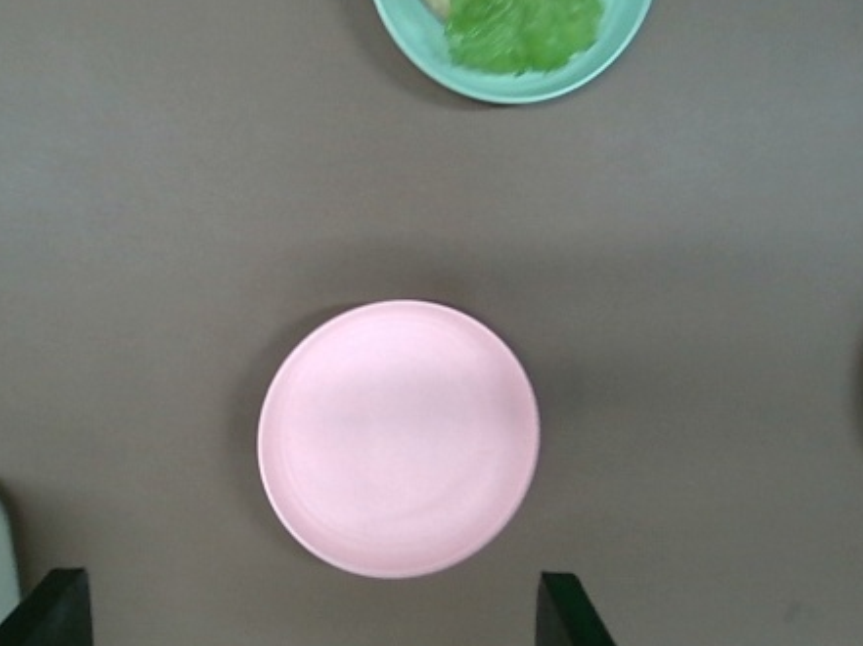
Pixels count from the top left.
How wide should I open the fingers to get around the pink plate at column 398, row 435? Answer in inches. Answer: 8.0 in
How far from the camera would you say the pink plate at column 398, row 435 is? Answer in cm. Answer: 55.5 cm
